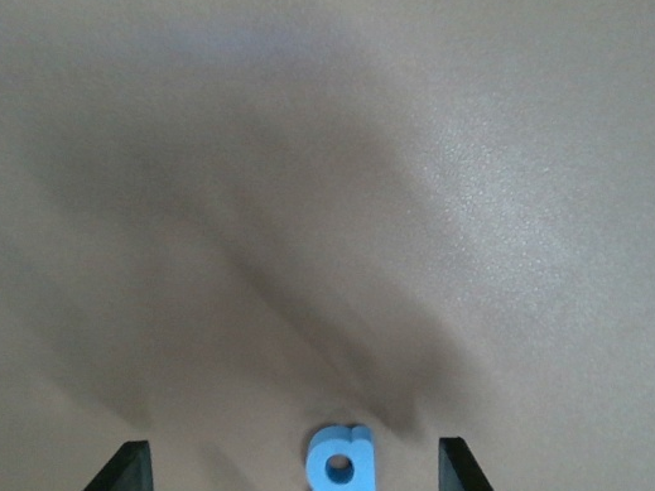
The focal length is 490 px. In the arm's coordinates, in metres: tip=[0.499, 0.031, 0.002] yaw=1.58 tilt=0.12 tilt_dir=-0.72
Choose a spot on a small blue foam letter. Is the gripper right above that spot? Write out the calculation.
Small blue foam letter: pixel (343, 490)
Where the gripper would land: (299, 432)
Gap right in the image ≈ 0.016 m
Gap up in the image ≈ -0.017 m
Image right, in the arm's axes = (cos(yaw), sin(yaw)) = (cos(1.58), sin(1.58)) = (-0.009, 1.000)
Image up, in the arm's axes = (-sin(yaw), cos(yaw)) = (-1.000, -0.009)
Move = gap right · image right + gap up · image up = 0.016 · (-0.009, 1.000) + (-0.017) · (-1.000, -0.009) = (0.017, 0.016) m
Goal = tip + move = (0.499, 0.031) + (0.017, 0.016) = (0.516, 0.047) m
Distance to move = √(0.017² + 0.016²) = 0.023 m
Lined up (within 0.02 m)? 0.023 ≥ 0.02, so no
